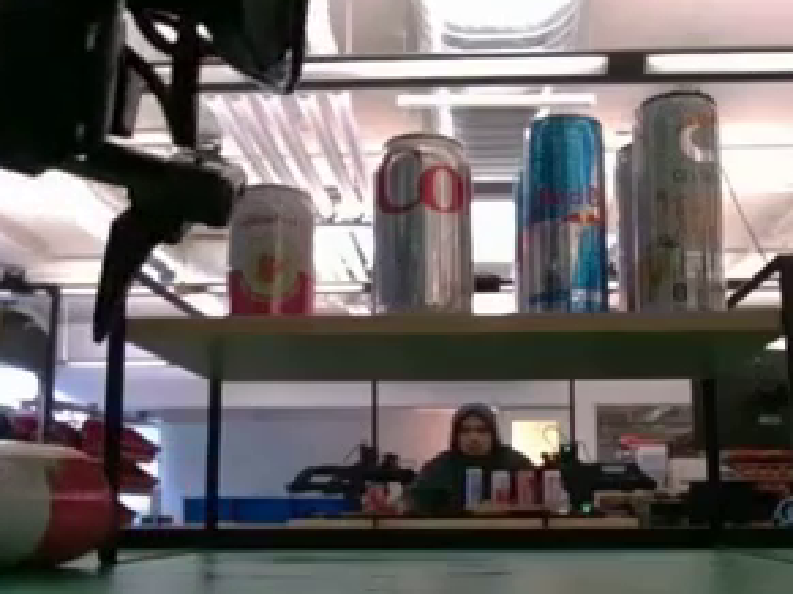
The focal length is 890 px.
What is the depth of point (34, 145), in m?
0.389
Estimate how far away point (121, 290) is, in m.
0.405
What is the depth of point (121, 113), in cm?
40.9
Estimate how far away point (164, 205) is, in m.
0.378
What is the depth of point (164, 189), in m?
0.375
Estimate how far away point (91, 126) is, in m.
0.380
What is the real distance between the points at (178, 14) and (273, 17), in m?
0.041
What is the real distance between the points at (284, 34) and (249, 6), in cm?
2.7
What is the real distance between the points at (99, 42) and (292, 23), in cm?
8.1
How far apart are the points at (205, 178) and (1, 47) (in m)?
0.091
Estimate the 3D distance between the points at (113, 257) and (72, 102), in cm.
6.5
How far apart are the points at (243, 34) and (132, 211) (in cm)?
9.7
